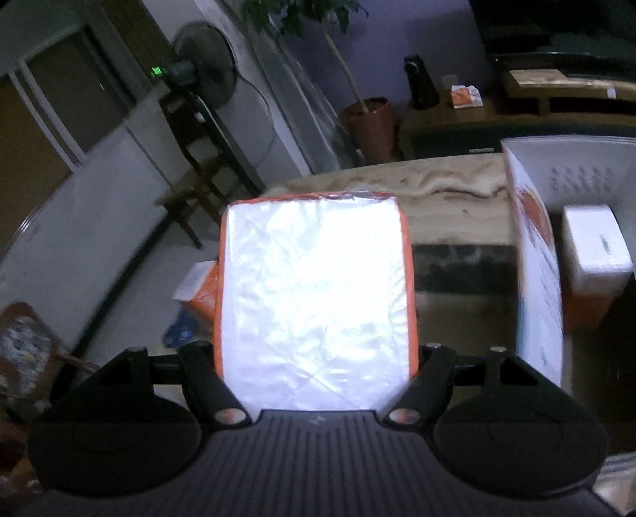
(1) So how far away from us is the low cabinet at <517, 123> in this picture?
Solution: 35.3 inches
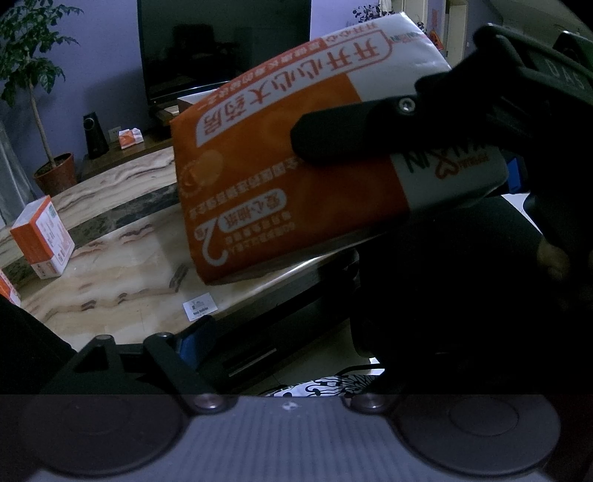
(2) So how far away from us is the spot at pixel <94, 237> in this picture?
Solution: 19.4 inches
